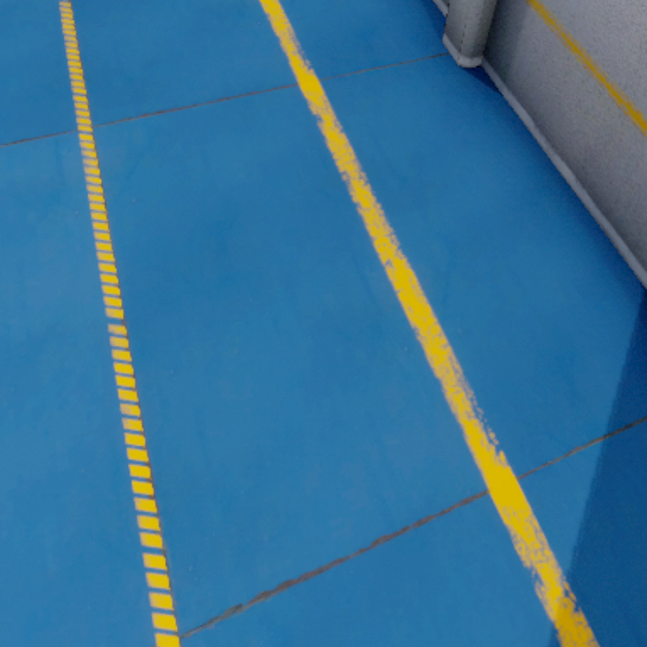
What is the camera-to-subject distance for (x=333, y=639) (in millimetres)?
3228

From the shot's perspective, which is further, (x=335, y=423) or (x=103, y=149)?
(x=103, y=149)

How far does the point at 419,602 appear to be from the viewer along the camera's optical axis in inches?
129

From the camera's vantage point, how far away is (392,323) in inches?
158

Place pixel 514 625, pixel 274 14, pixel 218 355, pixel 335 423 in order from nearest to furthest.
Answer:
1. pixel 514 625
2. pixel 335 423
3. pixel 218 355
4. pixel 274 14

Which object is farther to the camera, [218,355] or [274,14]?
[274,14]

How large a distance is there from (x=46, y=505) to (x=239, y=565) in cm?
119

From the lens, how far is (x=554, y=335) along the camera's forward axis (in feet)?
12.8

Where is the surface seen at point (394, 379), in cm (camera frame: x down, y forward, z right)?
(37, 382, 51)

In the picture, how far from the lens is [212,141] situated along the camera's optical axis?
15.9 ft

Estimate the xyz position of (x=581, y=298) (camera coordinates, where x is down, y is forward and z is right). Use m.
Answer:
(-0.20, 4.02, 2.03)

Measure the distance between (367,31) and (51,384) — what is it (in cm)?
445

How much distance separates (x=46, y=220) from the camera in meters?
4.51

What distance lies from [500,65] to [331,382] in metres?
3.52

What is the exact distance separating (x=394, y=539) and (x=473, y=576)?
501 millimetres

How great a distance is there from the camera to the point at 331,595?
3314 mm

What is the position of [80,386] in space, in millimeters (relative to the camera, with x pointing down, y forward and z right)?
(373, 3916, -1564)

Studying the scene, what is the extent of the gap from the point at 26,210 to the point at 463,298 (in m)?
3.51

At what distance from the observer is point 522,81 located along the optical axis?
4.61 metres

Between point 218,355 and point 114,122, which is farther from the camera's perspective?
point 114,122

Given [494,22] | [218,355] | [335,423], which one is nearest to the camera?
[335,423]

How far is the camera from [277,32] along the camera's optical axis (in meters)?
5.49

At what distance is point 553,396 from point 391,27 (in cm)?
425
